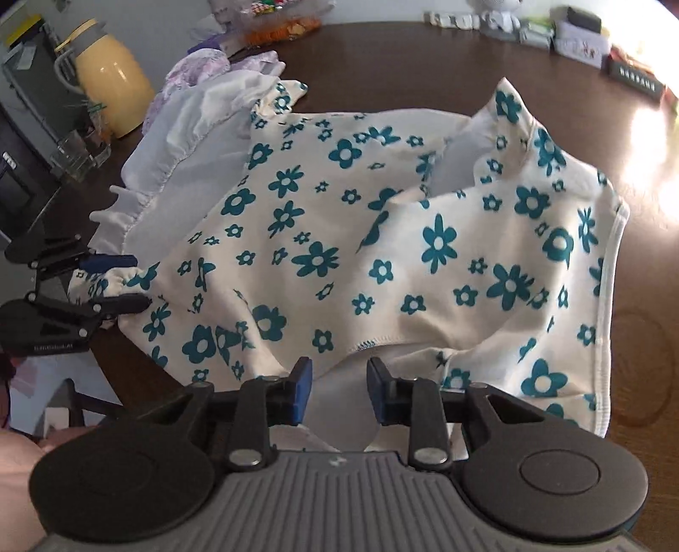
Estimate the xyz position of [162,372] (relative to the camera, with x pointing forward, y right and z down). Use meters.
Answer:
(0.205, -0.133, 0.062)

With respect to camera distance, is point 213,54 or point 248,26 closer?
point 213,54

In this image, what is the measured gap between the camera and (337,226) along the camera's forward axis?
0.713 feet

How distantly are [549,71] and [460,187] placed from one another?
0.326 m

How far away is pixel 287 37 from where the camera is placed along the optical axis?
1.811 feet

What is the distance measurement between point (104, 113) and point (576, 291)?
32.46 inches

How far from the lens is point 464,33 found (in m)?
0.406

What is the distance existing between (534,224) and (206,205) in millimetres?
272

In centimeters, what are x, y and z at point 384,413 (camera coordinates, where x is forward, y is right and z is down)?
(9.3, 1.4, 3.8)

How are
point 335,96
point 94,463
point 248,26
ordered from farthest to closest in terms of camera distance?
point 248,26
point 335,96
point 94,463

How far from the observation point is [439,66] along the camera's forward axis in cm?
33.9

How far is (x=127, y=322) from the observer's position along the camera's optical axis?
0.227 m

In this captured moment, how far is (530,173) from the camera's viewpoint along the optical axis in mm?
186

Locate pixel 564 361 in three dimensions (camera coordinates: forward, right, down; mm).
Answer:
(139, 123, 39)

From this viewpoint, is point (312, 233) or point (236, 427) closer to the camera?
point (236, 427)

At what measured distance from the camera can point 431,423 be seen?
69 millimetres

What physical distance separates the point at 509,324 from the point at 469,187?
0.099 m

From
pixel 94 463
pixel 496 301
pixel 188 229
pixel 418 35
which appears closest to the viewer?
pixel 94 463

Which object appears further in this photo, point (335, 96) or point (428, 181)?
point (335, 96)

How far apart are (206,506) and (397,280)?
15.1cm

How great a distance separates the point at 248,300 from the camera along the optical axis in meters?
0.206

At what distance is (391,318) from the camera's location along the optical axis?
0.170 metres

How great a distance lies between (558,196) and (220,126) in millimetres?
358
